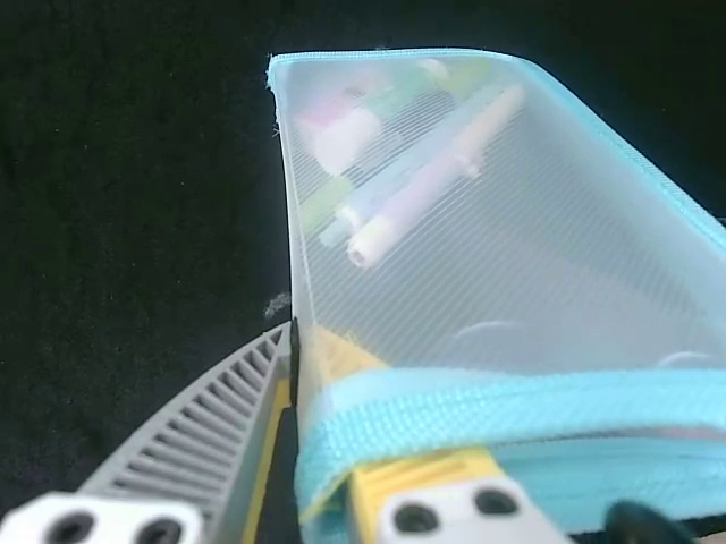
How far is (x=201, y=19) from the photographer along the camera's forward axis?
303mm

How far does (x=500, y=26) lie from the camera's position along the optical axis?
30.0cm

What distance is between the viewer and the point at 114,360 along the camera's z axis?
0.944 ft

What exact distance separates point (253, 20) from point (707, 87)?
10.34 inches

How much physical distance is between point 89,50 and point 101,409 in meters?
0.209

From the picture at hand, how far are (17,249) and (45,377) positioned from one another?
0.076 m

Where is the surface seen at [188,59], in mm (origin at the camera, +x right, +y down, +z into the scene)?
(-101, -125, 301)

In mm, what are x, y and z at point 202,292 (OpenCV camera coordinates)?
(-90, 11, 290)

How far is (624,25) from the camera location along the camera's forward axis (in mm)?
295

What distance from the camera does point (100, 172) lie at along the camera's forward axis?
0.296m

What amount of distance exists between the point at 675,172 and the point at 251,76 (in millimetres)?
247

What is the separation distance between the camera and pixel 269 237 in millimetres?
291

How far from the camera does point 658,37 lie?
0.293m

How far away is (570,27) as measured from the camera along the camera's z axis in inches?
11.70

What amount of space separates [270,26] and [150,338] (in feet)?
0.636

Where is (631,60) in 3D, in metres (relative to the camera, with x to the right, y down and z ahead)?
(0.154, -0.122, 0.293)

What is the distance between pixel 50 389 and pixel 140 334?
5.6 cm

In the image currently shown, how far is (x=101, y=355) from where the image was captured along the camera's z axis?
289 mm
